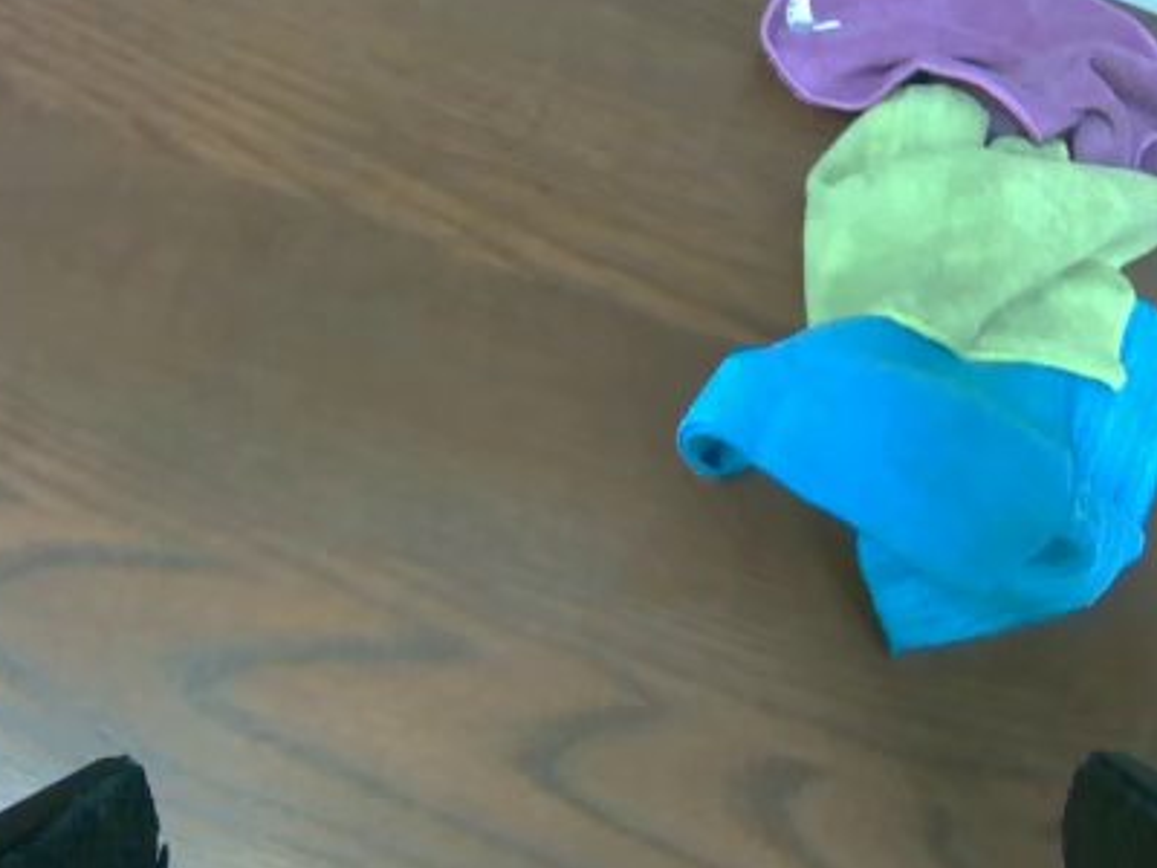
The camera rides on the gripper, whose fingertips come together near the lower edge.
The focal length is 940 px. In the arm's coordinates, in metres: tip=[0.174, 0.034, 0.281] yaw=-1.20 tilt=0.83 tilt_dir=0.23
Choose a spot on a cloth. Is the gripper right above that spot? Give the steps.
Cloth: at (973, 238)
Going straight down, the gripper lands at: (478, 856)
Gap right in the image ≈ 0.218 m
Gap up in the image ≈ 0.279 m
Image right, in the arm's axes = (cos(yaw), sin(yaw)) = (cos(-1.20), sin(-1.20)) = (0.362, -0.932)
Image up, in the arm's axes = (-sin(yaw), cos(yaw)) = (0.932, 0.362)
Move = gap right * image right + gap up * image up = 0.218 * (0.362, -0.932) + 0.279 * (0.932, 0.362) = (0.339, -0.102) m
Target = tip + move = (0.174, 0.034) + (0.339, -0.102) = (0.513, -0.068) m
Distance to move = sqrt(0.339^2 + (-0.102)^2) = 0.354 m
Lined up (within 0.02 m)? 0.354 >= 0.02, so no
